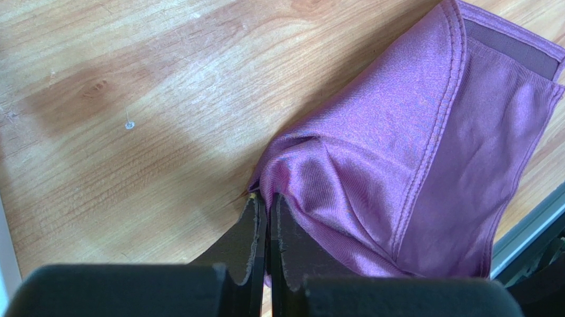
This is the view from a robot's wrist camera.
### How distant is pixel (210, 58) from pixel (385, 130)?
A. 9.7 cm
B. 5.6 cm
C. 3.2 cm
A. 9.7 cm

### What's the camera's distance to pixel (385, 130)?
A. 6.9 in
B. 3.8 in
A. 6.9 in

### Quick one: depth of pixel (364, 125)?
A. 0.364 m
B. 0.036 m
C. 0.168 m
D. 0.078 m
C. 0.168 m

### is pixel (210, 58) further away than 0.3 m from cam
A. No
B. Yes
A. No

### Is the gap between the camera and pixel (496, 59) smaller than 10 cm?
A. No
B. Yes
A. No

